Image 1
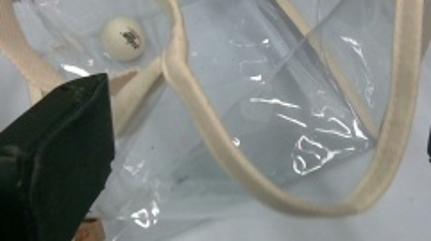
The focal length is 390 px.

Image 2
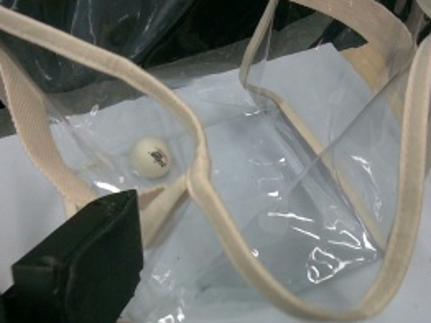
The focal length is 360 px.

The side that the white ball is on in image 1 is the left.
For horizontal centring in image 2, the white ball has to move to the right.
